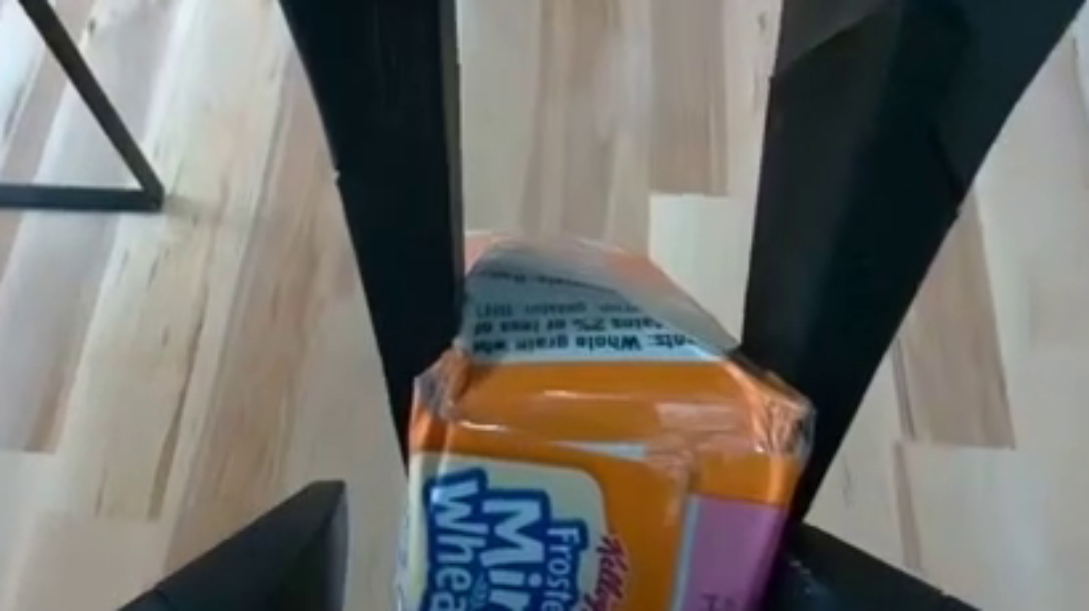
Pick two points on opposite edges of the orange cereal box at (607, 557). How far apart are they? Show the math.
True size ≈ 3.5 cm
Edge pixels: (405, 535), (767, 575)
Size in the image = sqrt((767 - 405)^2 + (575 - 535)^2) = 364 px
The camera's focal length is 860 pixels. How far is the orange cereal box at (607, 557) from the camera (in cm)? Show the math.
Distance = focal length * true size / size in the image = 860 * 3.5 / 364 = 8.3 cm
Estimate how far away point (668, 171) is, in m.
0.36
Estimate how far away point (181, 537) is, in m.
0.31
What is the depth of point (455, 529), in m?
0.08
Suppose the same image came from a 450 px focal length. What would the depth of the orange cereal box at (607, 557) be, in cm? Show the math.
Distance = focal length * true size / size in the image = 450 * 3.5 / 364 = 4.3 cm
